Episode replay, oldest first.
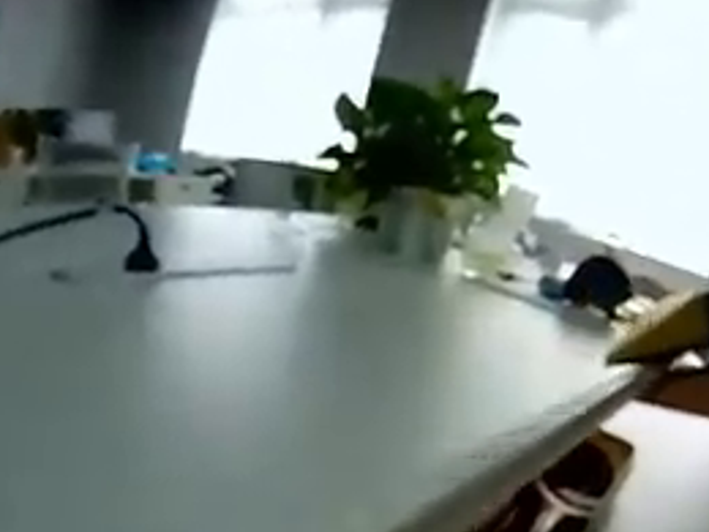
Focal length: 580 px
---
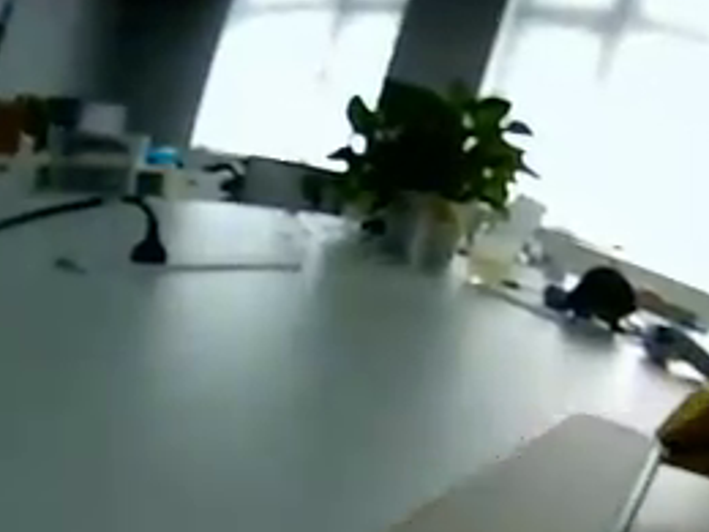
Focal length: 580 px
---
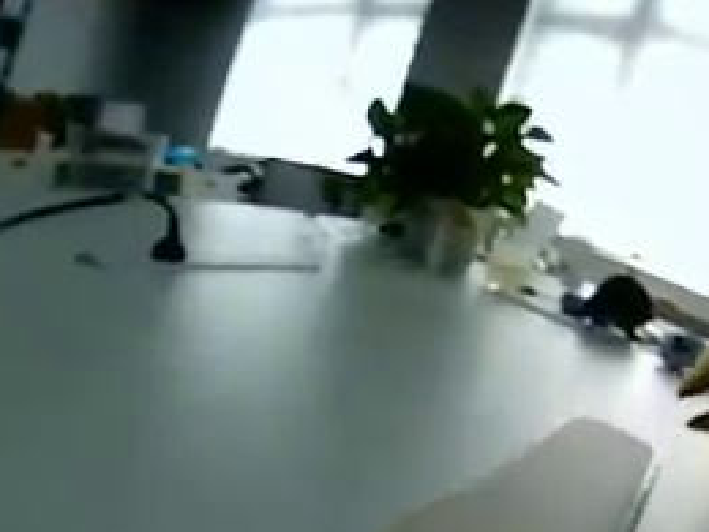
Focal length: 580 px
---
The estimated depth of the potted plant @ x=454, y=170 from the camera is 1076 millimeters.
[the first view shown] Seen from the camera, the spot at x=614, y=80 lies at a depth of 2408 millimeters.
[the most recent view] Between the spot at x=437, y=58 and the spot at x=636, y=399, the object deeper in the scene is the spot at x=437, y=58.
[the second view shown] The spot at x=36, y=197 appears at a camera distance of 908 millimeters.
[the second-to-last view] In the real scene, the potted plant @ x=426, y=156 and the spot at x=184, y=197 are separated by 2356 millimeters, point to point.
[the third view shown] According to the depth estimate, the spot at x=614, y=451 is 203 millimeters from the camera.
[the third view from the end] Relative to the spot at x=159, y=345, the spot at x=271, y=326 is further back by 84 millimeters.
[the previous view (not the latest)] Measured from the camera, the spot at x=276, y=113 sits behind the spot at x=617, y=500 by 3582 millimeters.
